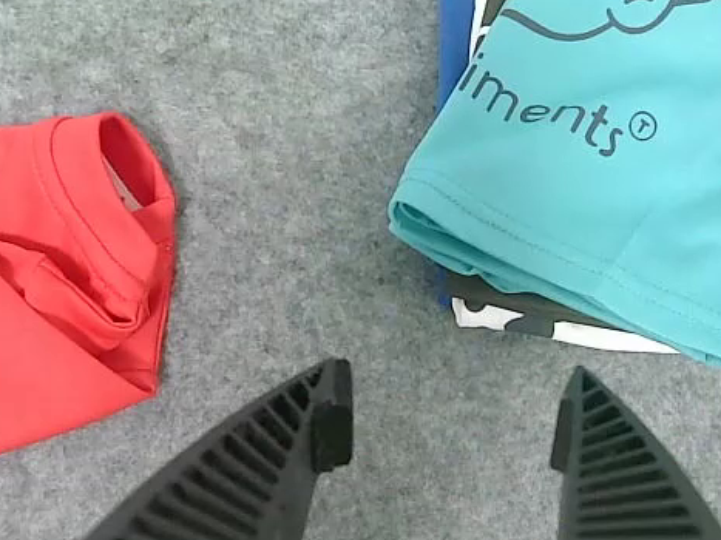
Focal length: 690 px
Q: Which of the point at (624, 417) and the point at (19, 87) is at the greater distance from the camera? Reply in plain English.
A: The point at (19, 87) sits farther back.
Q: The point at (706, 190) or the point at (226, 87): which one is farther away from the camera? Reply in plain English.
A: That's the point at (226, 87).
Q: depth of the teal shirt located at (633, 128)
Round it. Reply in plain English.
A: Looks like 11 inches.
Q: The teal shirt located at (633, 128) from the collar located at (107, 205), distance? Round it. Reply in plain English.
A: Just about 8 inches.
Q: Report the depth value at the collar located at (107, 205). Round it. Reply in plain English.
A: About 10 inches.
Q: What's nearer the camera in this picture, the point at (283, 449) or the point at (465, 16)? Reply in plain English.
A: The point at (283, 449), by the look of it.
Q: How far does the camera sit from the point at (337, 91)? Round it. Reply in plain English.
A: It's roughly 13 inches from the lens.
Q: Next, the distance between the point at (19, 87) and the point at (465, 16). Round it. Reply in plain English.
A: About 8 inches apart.
